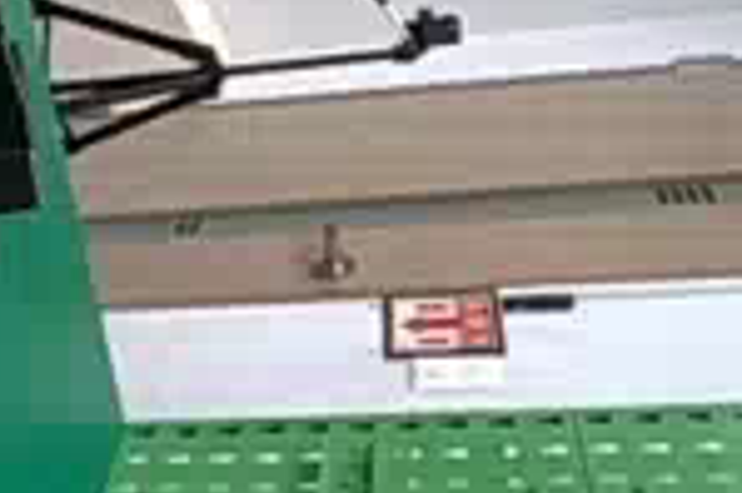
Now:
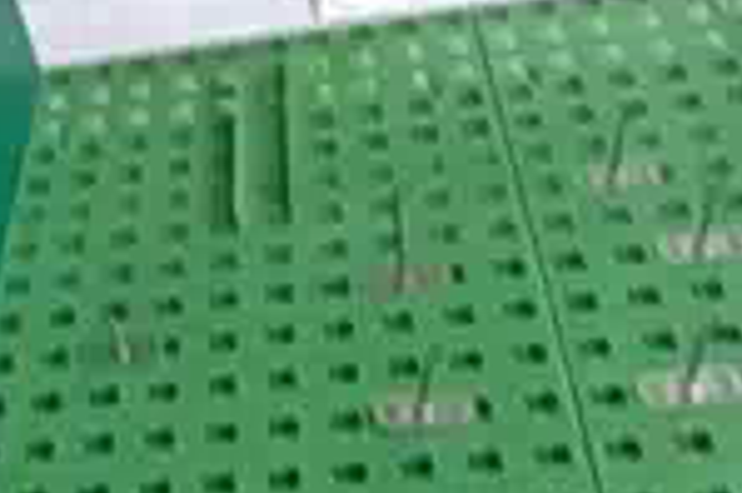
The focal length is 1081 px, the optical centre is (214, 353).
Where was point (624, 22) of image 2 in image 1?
[736, 442]
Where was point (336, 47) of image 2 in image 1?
[428, 435]
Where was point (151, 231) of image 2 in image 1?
out of view
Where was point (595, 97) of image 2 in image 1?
out of view
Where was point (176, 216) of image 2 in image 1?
out of view
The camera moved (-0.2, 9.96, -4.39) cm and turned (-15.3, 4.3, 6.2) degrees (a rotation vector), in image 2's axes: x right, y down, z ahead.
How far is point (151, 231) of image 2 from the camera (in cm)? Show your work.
In image 1: out of view, so can't triangulate
Depth by eye ≈ 103.8 cm
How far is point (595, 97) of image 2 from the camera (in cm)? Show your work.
In image 1: out of view, so can't triangulate
Depth by eye ≈ 105.7 cm
